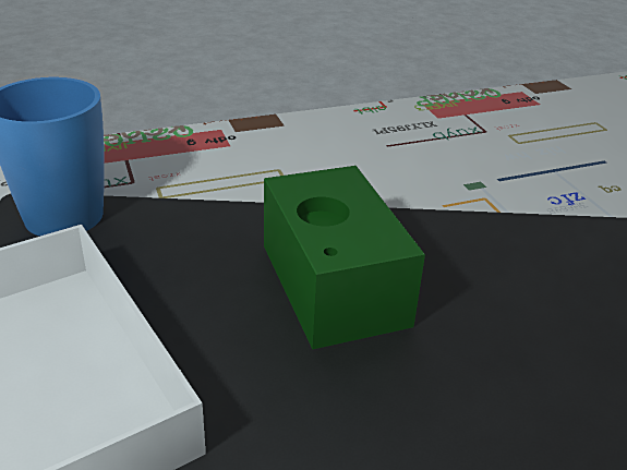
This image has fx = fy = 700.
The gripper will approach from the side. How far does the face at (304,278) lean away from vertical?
Around 0 deg.

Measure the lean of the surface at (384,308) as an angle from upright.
Around 0 deg.

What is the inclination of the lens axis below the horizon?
Around 35 deg.

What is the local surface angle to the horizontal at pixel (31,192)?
Around 83 deg.

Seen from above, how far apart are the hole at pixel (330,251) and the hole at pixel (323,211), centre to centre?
Around 3 centimeters.

